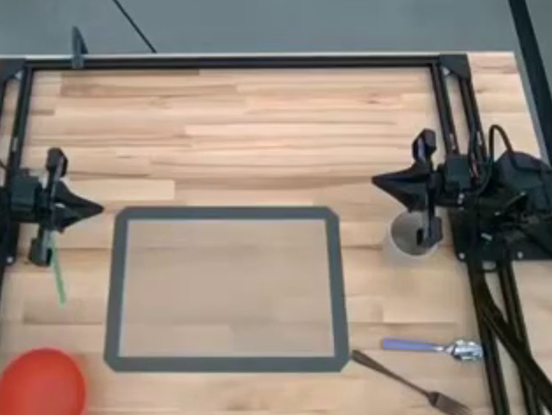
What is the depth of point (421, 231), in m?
0.862
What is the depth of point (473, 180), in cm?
84.9
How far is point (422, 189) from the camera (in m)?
0.836
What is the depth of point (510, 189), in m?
0.788
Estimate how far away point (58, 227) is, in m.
0.861
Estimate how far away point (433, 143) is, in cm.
87.0
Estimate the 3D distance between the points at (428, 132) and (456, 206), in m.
0.121
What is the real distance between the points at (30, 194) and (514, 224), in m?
0.755
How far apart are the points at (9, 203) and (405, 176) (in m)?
0.605
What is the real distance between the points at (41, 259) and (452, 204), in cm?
62.0
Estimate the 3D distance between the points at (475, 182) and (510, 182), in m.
0.072
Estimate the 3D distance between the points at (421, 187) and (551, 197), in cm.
20.4
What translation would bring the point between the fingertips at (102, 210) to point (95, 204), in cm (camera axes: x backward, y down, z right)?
0.5, -0.9, -1.0
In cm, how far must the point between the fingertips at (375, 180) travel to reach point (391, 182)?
2.4
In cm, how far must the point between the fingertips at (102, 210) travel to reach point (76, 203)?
4.2
